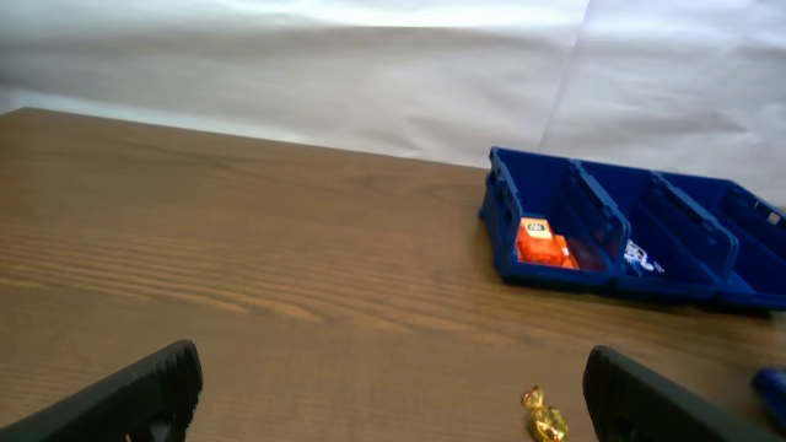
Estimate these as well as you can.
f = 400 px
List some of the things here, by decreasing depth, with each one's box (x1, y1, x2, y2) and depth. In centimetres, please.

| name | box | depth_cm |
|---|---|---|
| blue plastic bin | [480, 147, 629, 290] | 47.0 |
| blue and white wrapper | [624, 239, 664, 276] | 41.2 |
| blue plastic bin | [663, 173, 786, 309] | 40.6 |
| orange candy packet | [516, 217, 578, 269] | 39.3 |
| blue plastic bin | [581, 161, 738, 303] | 38.3 |
| dark blue object | [480, 147, 786, 309] | 36.4 |

